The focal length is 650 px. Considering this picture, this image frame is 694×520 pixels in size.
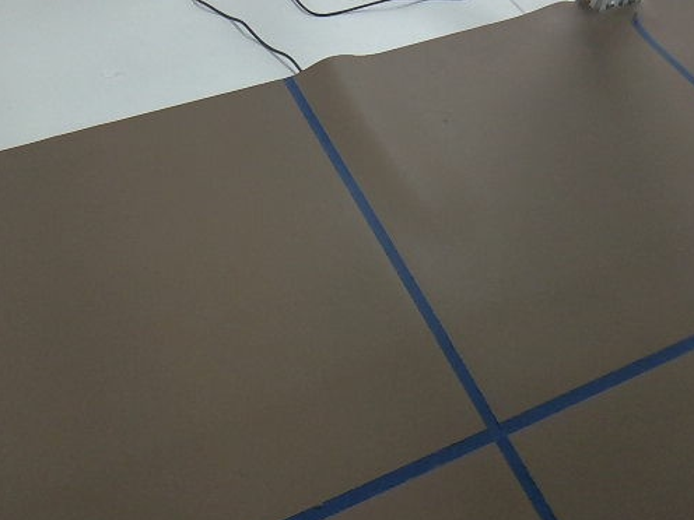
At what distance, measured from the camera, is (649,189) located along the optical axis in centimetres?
59.8

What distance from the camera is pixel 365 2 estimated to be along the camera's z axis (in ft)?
2.994

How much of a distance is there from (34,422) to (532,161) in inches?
18.45

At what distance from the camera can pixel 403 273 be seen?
531mm

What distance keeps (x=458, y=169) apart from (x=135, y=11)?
0.539 metres

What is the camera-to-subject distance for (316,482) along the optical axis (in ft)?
1.422

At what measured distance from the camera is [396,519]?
0.424m

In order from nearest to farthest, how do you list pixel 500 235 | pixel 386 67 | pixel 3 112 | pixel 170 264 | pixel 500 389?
pixel 500 389, pixel 170 264, pixel 500 235, pixel 386 67, pixel 3 112

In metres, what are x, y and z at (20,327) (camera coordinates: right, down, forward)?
(-0.245, 0.051, 0.484)

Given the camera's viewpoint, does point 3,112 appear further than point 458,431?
Yes

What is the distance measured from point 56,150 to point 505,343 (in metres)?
0.427

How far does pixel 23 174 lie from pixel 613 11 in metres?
0.652

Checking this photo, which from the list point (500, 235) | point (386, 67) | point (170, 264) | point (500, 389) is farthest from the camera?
point (386, 67)

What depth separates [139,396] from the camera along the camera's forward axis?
0.459m

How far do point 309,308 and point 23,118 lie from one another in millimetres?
469

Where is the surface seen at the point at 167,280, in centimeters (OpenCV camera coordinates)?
(-14.3, 1.6, 51.5)

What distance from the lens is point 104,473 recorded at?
42.8 cm

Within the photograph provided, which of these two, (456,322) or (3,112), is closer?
(456,322)

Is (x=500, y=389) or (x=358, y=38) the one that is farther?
(x=358, y=38)

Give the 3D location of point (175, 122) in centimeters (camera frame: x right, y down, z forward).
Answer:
(-16.3, -13.1, 61.2)

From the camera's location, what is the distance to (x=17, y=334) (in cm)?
48.1

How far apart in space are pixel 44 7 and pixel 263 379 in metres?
0.679

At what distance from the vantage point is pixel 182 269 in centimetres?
52.1
